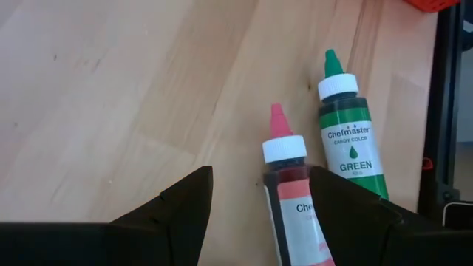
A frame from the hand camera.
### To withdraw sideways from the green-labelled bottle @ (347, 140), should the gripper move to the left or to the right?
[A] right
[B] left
B

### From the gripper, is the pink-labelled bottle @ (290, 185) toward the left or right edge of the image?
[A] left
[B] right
B

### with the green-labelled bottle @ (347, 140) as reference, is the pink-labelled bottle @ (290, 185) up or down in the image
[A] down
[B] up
A

